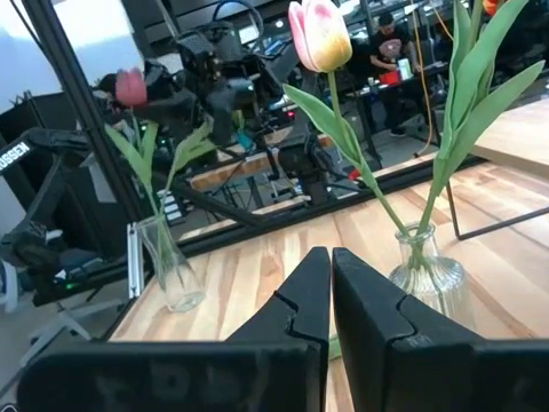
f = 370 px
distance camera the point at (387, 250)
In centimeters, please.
About 52.0 cm
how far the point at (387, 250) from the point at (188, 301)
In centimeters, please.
About 31.2 cm
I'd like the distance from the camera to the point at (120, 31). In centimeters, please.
About 355.2 cm
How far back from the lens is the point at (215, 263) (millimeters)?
About 693 mm
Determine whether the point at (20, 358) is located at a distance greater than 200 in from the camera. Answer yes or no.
No
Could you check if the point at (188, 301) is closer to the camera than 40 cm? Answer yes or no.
No
